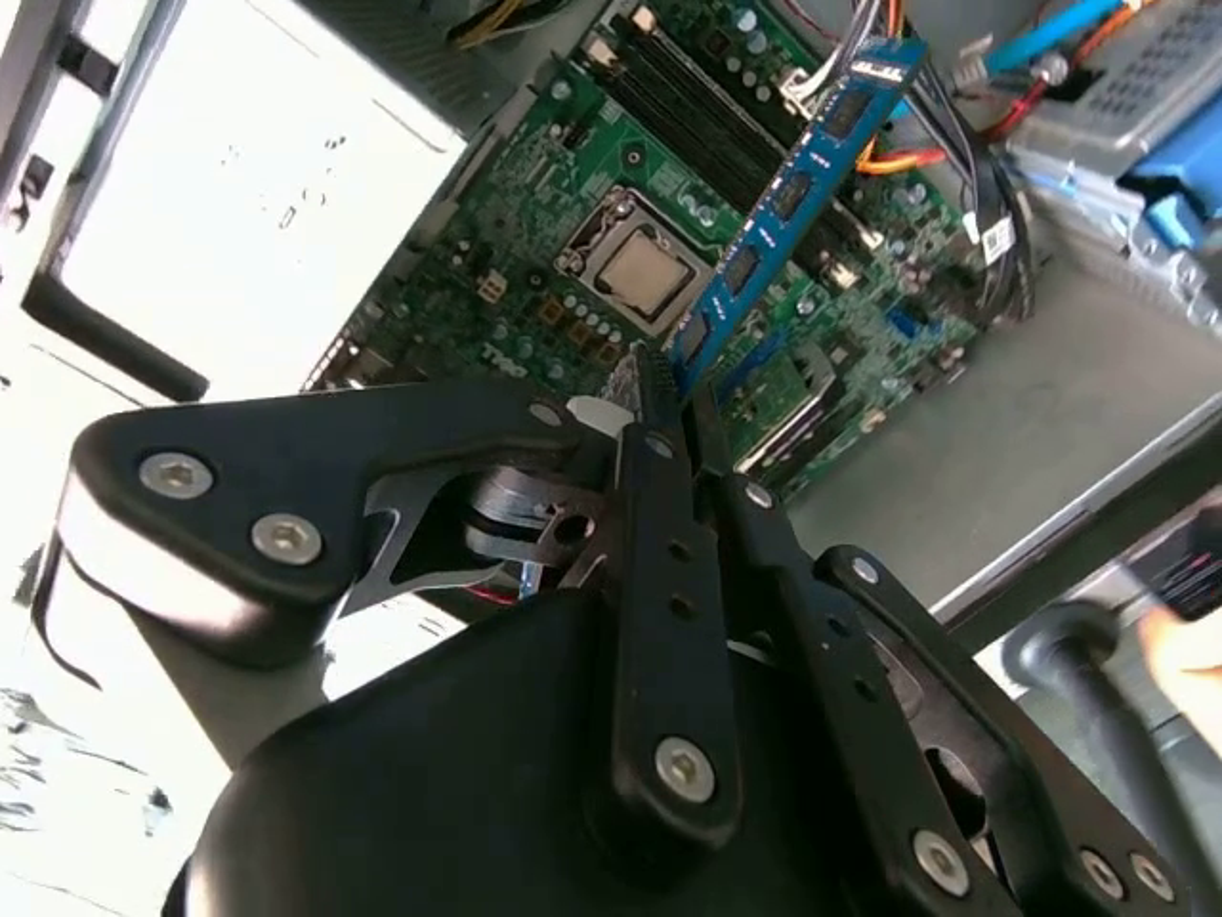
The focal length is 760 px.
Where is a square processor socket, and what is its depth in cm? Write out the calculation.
Position in the image: (625, 253)
Opposite edges: (608, 303), (666, 224)
Size in pixels = √((666 - 608)² + (303 - 224)²) = 98 px
Real size ≈ 4.6 cm
Depth = focal length · real size / size in pixels = 760 · 4.6 / 98 = 35.7 cm
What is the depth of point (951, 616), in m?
0.288
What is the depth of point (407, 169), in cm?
21.4
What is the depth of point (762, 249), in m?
0.156
